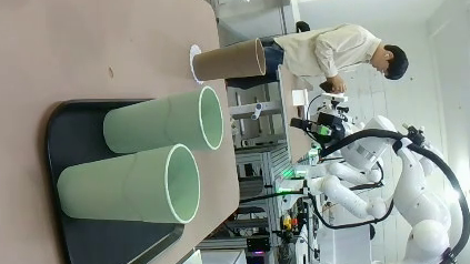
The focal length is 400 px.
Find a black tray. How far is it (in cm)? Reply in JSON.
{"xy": [105, 250], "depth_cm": 55.9}
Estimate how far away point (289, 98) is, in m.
2.450
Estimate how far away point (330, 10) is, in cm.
427.0
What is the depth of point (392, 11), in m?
4.238
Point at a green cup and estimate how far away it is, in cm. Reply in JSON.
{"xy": [152, 185], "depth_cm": 41.1}
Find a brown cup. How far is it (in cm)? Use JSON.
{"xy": [241, 60], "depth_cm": 89.0}
